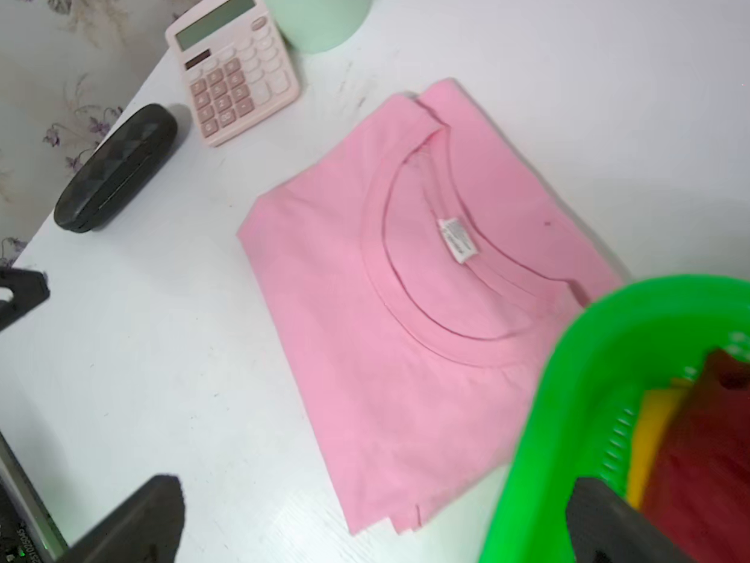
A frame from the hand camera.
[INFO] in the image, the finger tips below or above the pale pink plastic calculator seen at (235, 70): Below.
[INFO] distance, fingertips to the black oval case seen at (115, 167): 0.431 meters.
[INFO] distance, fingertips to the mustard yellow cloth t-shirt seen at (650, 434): 0.197 meters.
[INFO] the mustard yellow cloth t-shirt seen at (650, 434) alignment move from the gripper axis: 0.151 meters to the right, 0.082 meters down.
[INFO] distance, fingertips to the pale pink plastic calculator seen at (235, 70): 0.421 meters.
